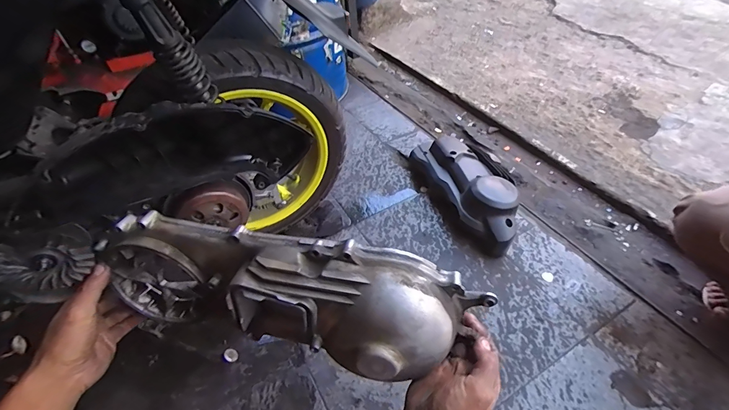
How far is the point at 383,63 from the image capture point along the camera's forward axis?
1856 mm

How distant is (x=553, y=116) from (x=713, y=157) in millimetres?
540

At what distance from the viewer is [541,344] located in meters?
0.794

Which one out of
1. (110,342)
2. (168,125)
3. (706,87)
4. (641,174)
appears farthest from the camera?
(706,87)

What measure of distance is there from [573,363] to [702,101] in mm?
1432

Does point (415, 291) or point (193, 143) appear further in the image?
point (193, 143)

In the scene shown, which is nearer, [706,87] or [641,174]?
[641,174]

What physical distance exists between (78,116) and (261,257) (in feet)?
2.080

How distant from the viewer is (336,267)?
359 millimetres

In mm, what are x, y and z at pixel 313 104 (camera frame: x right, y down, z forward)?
(-109, -216, 753)

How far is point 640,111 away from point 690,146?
245 mm

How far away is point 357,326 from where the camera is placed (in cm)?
34.7

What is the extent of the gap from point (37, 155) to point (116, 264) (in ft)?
0.967

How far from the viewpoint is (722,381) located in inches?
28.42

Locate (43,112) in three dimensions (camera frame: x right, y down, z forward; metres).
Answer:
(-0.559, -0.161, 0.612)

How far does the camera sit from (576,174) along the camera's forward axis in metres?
1.224

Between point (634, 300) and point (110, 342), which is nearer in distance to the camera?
point (110, 342)

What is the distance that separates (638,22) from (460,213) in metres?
1.828

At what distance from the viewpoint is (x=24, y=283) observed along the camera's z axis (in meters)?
0.591

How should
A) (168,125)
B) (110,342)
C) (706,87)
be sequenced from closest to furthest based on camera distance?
(110,342) → (168,125) → (706,87)

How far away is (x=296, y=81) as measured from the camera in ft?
2.279

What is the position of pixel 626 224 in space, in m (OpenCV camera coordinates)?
(0.813, 0.061, 1.092)

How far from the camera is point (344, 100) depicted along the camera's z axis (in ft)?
5.051
